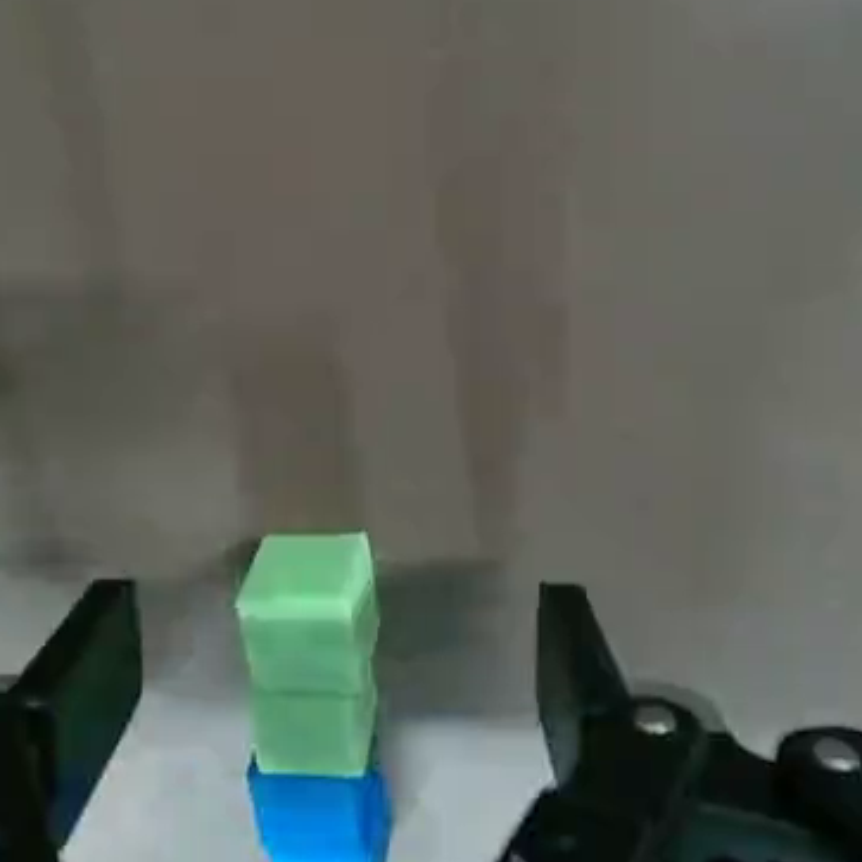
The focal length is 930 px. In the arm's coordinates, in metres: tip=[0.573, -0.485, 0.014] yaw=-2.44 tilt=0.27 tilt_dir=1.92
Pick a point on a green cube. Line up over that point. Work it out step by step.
Green cube: pixel (305, 601)
Where the gripper would land: (342, 615)
Error right in the picture ~ -0.004 m
Error up in the picture ~ 0.007 m
Picture right, in the arm's axes = (cos(yaw), sin(yaw)) = (cos(-2.44), sin(-2.44)) = (-0.764, -0.645)
Picture up, in the arm's axes = (-sin(yaw), cos(yaw)) = (0.645, -0.764)
Move = error right * picture right + error up * picture up = -0.004 * (-0.764, -0.645) + 0.007 * (0.645, -0.764) = (0.008, -0.003) m
Goal = tip + move = (0.573, -0.485) + (0.008, -0.003) = (0.581, -0.488) m
Distance to move = sqrt(0.008**2 + (-0.003)**2) = 0.009 m
Lined up already (within 0.02 m)? 0.009 < 0.02, so yes
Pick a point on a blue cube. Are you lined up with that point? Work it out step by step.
Blue cube: pixel (326, 825)
Where the gripper would land: (342, 615)
Error right in the picture ~ -0.002 m
Error up in the picture ~ -0.039 m
Picture right, in the arm's axes = (cos(yaw), sin(yaw)) = (cos(-2.44), sin(-2.44)) = (-0.764, -0.645)
Picture up, in the arm's axes = (-sin(yaw), cos(yaw)) = (0.645, -0.764)
Move = error right * picture right + error up * picture up = -0.002 * (-0.764, -0.645) + (-0.039) * (0.645, -0.764) = (-0.024, 0.031) m
Goal = tip + move = (0.573, -0.485) + (-0.024, 0.031) = (0.549, -0.454) m
Distance to move = sqrt((-0.024)**2 + 0.031**2) = 0.039 m
Lined up (within 0.02 m)? 0.039 >= 0.02, so no
